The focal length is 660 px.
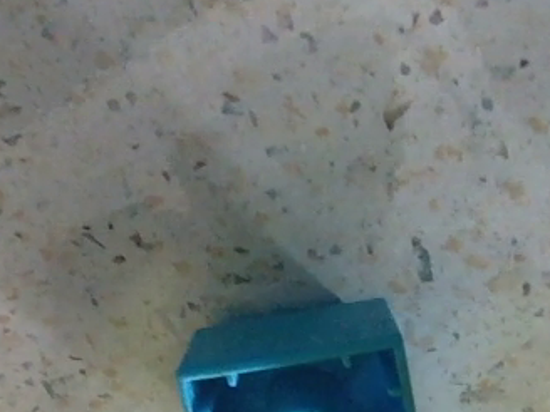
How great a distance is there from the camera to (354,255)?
11.0cm

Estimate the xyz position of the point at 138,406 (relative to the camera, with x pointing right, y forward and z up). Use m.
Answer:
(-0.025, 0.116, -0.036)

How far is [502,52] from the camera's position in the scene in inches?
4.12

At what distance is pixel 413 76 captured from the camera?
0.106 meters

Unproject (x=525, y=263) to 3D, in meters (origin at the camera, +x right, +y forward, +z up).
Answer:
(0.041, 0.109, -0.009)

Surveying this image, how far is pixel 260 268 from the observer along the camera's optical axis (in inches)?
4.38

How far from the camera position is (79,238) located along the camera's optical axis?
0.367 ft

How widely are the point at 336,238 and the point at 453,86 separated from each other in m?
0.031

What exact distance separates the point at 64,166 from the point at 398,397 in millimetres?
65

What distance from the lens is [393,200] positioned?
0.109 meters

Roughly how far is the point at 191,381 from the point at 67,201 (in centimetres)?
4.0

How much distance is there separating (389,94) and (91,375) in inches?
2.79

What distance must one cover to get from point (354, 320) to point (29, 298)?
0.188ft

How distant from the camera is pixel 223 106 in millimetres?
108

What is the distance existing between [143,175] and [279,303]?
0.032m

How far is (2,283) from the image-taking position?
0.373 feet

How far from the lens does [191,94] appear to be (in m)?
0.107

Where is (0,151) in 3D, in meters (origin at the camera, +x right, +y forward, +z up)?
(-0.047, 0.110, 0.009)
